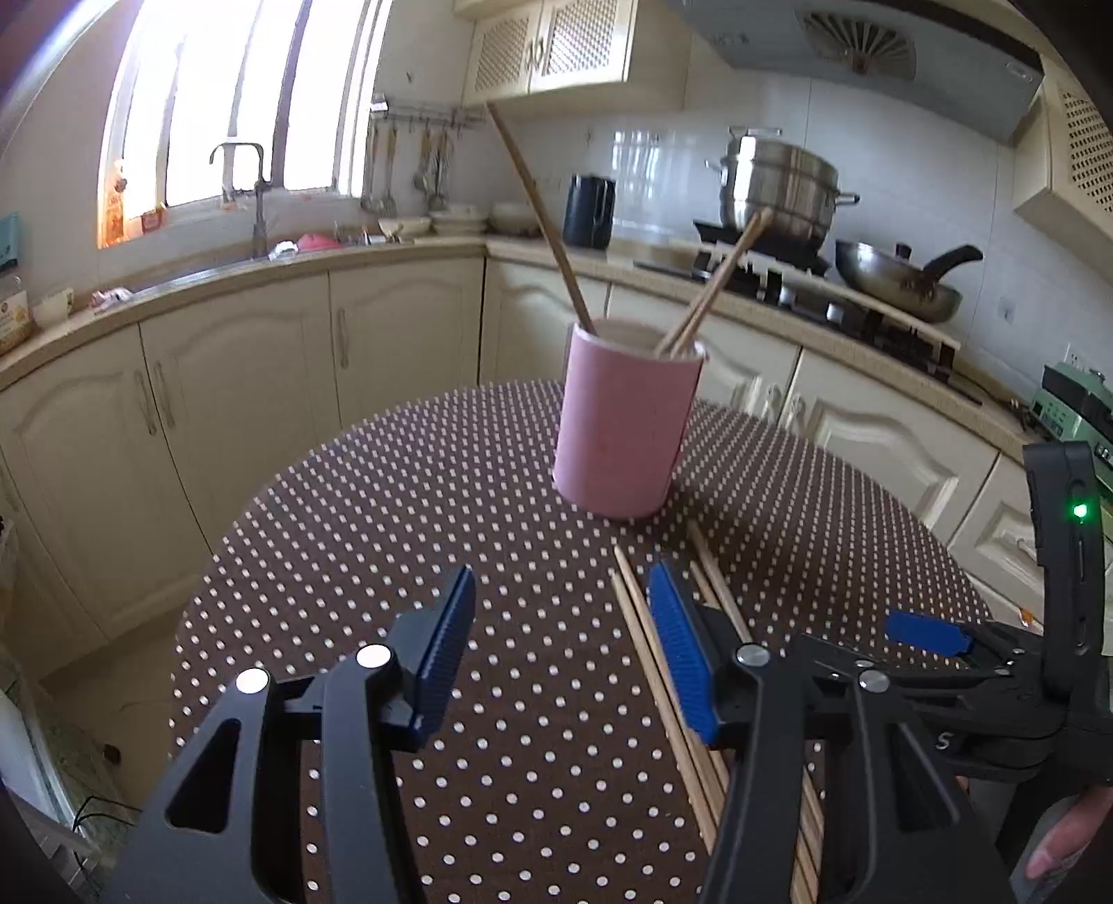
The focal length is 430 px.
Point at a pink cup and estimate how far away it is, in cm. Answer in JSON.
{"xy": [627, 400], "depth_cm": 23.6}
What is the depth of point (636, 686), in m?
0.18
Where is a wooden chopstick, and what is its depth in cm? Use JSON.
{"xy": [550, 233], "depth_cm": 20.7}
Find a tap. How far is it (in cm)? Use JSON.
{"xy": [261, 183], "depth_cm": 79.2}
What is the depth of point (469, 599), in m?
0.11
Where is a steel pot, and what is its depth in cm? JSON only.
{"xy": [771, 174], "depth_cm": 68.4}
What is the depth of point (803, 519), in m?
0.30
